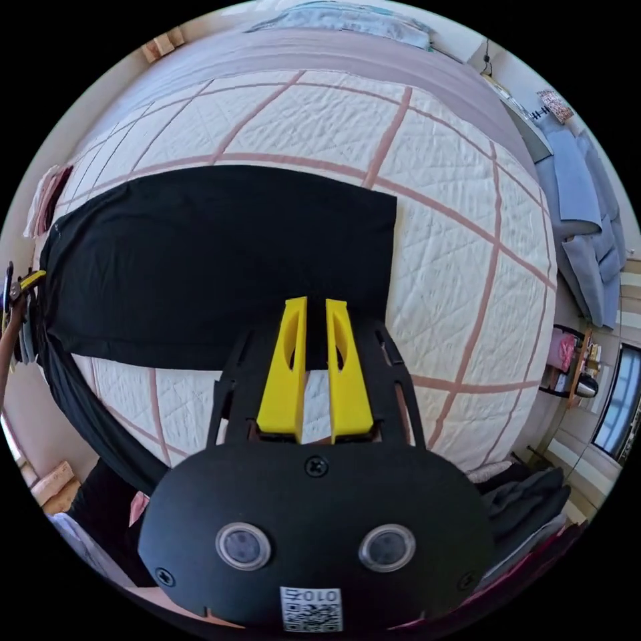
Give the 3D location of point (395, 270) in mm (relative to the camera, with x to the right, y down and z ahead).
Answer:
(67, -51, 159)

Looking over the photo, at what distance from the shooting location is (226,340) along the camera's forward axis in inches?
6.34

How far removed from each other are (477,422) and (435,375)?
0.451ft

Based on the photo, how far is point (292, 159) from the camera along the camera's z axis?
0.141 metres

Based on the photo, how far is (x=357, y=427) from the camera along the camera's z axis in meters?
0.060

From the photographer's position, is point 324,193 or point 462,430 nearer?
point 324,193

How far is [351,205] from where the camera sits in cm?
14.7

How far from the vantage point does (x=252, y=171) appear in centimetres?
13.7

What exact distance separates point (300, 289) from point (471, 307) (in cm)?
18.6

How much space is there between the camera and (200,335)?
0.156 m

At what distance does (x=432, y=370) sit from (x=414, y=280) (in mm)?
97

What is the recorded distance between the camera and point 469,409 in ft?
0.619

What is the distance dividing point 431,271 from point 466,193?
0.124 metres

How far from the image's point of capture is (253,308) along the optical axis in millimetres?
159

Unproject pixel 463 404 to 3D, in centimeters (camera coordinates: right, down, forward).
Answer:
(18.1, 10.0, 18.6)

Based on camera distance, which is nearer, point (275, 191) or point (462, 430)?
point (275, 191)

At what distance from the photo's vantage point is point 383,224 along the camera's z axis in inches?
5.96

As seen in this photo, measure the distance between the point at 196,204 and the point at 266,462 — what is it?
21.7 centimetres

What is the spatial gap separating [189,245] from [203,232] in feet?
0.061

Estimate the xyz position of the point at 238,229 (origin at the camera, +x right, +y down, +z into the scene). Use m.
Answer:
(-0.074, -0.086, 0.143)
